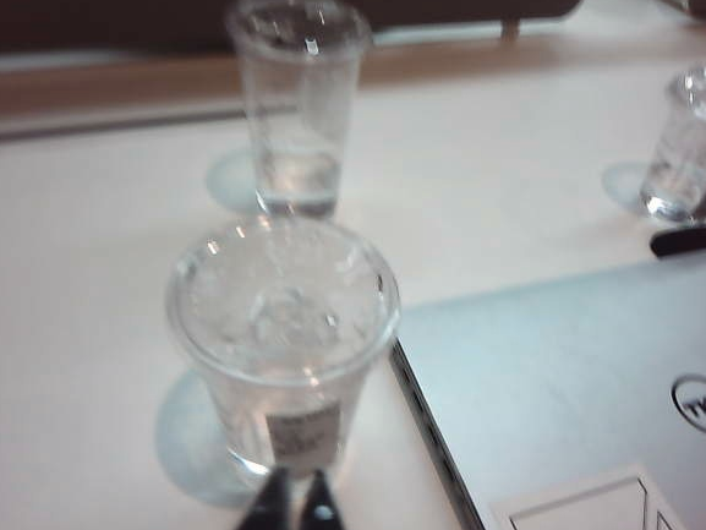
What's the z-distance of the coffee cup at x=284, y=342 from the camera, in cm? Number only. 20.8
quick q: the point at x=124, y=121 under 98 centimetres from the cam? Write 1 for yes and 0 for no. 1
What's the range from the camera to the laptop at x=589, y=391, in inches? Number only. 13.0
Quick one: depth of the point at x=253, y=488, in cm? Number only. 29.2
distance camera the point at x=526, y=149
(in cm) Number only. 56.5
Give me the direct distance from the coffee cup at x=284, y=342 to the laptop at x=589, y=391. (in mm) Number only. 211
